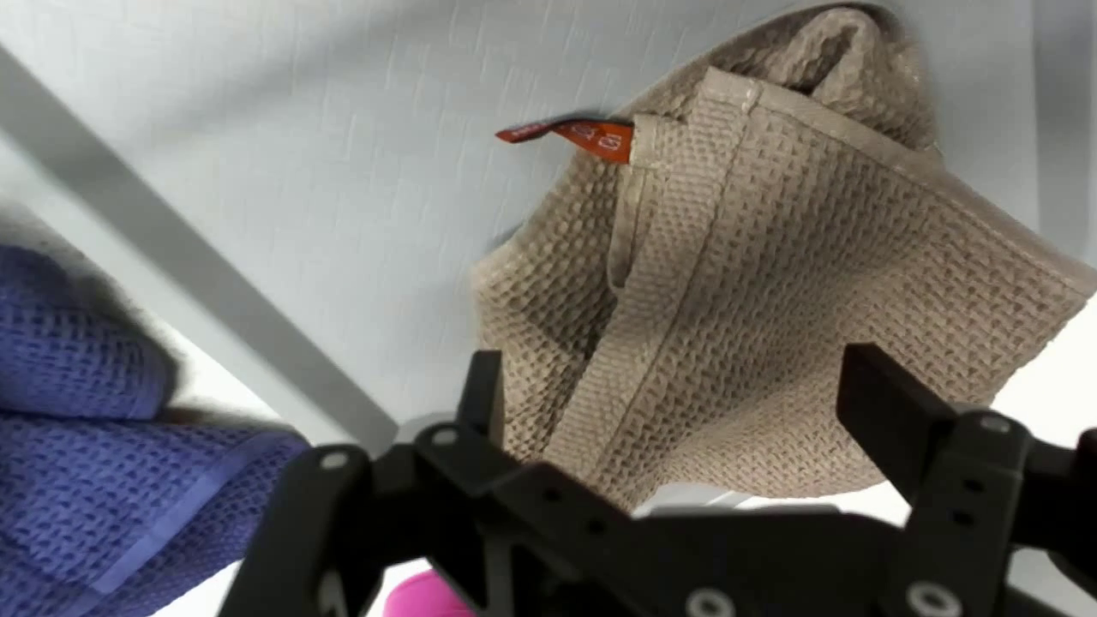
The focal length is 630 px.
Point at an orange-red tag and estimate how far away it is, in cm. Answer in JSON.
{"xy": [603, 138], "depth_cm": 19.3}
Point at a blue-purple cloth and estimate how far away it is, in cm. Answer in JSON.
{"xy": [134, 494], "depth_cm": 20.2}
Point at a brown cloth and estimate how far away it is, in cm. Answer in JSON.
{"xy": [786, 238], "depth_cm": 18.4}
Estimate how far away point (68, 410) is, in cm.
19.8
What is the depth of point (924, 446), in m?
0.121
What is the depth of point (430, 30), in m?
0.174
